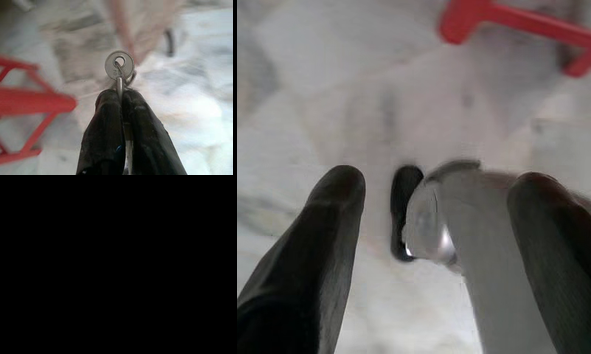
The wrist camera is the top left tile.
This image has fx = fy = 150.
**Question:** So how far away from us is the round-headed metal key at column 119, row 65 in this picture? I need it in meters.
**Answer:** That's 0.103m.

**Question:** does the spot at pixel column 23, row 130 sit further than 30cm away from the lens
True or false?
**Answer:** True

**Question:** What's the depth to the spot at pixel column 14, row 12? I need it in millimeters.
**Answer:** That's 897mm.

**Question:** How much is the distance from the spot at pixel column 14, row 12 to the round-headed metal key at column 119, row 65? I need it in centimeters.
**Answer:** Approximately 109.8cm.

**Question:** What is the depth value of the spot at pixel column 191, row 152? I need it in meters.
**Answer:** 0.607m from the camera.

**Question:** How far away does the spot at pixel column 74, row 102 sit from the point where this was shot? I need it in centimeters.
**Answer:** Estimated at 73.4cm.

